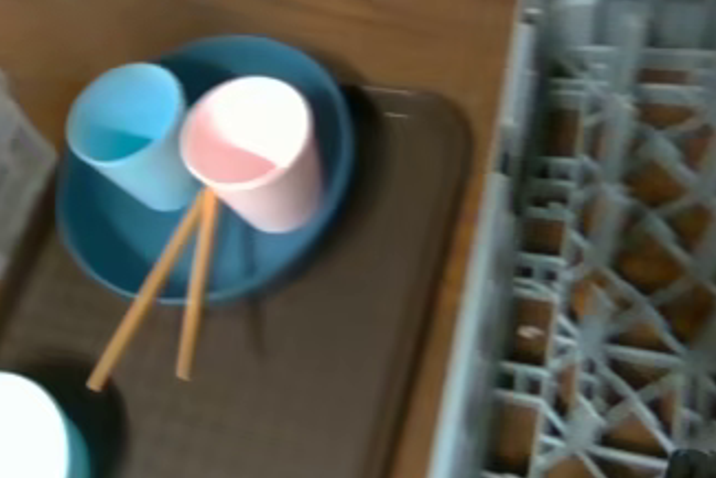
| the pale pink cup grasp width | 95 mm |
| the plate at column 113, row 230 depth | 505 mm |
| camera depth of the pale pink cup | 440 mm |
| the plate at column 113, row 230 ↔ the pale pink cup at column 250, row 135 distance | 132 mm |
